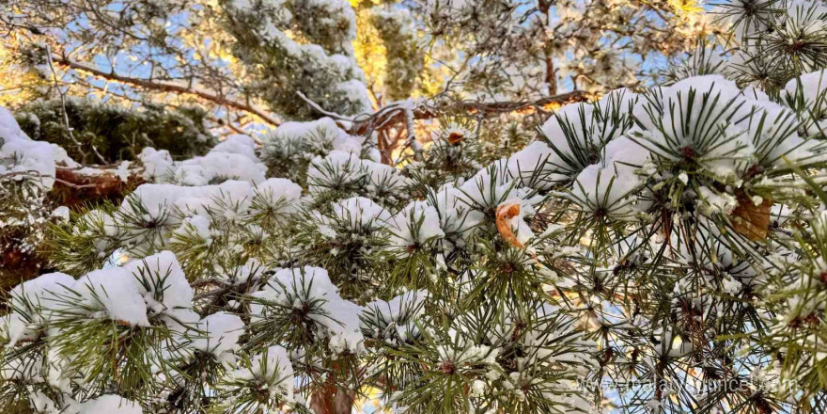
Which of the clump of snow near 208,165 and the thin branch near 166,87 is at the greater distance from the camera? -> The thin branch
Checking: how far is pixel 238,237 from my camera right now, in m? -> 0.726 m
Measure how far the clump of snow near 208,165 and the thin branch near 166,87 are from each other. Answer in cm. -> 72.6 cm
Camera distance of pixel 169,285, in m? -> 0.508 m
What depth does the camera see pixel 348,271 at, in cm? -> 60.5 cm
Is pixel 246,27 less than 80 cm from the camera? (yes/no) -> No
